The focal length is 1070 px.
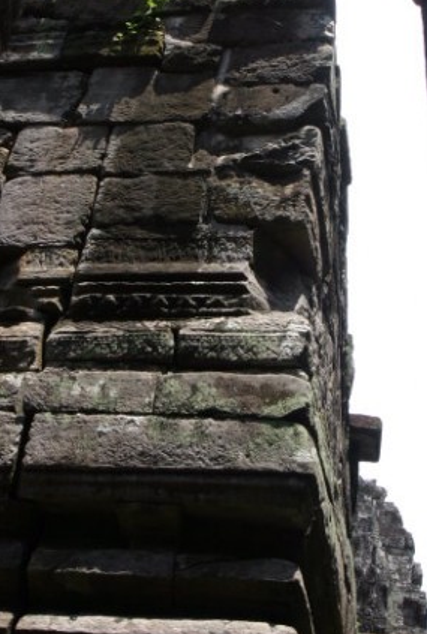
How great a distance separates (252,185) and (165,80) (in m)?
0.97

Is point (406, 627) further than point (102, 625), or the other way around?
point (406, 627)

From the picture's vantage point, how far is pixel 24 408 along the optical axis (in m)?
3.71

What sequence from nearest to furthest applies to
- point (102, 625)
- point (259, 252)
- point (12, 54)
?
1. point (102, 625)
2. point (259, 252)
3. point (12, 54)

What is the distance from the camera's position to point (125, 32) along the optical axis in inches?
212

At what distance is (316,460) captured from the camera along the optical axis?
3458 millimetres

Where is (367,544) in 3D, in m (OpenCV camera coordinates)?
(1.63, 2.37, 11.63)

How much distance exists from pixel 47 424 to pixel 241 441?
662mm

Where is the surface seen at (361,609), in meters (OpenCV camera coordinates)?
(1.48, 2.88, 11.06)

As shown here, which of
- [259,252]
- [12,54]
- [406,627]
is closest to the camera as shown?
[259,252]

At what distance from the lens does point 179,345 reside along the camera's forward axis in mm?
3833

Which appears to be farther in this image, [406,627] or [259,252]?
[406,627]

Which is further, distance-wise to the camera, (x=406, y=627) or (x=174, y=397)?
(x=406, y=627)

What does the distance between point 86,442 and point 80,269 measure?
0.90m

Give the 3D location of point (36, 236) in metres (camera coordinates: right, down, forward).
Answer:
(-0.73, -0.33, 4.41)

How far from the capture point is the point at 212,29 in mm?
5317

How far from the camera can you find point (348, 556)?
4.66 metres

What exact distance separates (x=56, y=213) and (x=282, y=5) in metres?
1.72

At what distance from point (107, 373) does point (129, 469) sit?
46 cm

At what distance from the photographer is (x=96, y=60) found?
207 inches

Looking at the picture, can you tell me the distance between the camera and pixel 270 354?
12.3ft

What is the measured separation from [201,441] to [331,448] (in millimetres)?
1045

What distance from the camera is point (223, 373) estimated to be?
372cm
